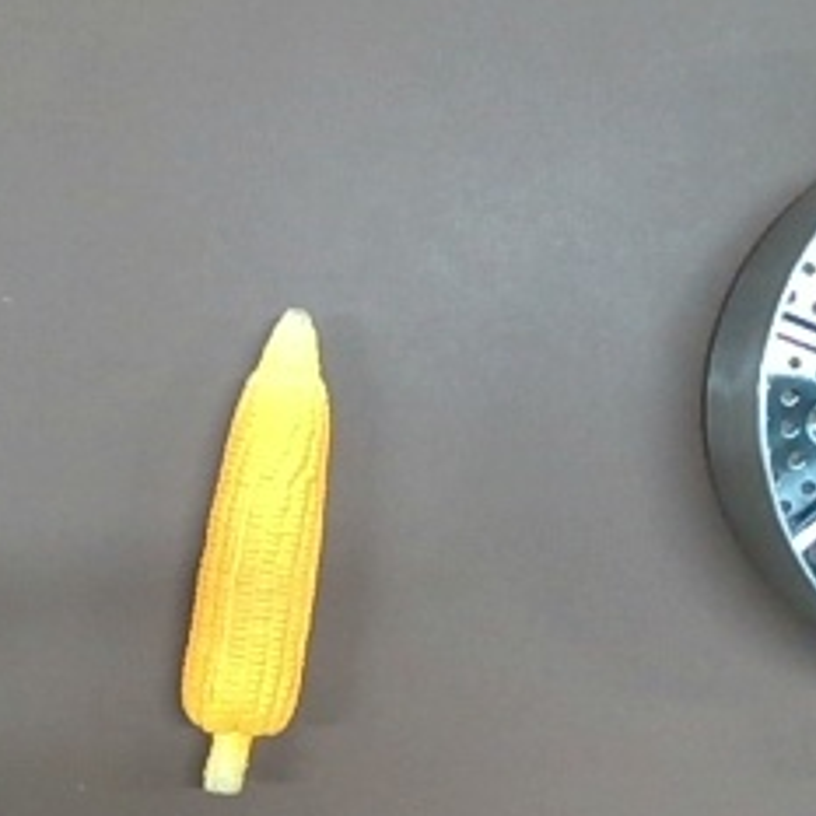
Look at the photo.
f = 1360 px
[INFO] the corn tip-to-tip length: 8.3 in
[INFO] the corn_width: 1.8 in
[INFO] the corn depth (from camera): 22.1 in
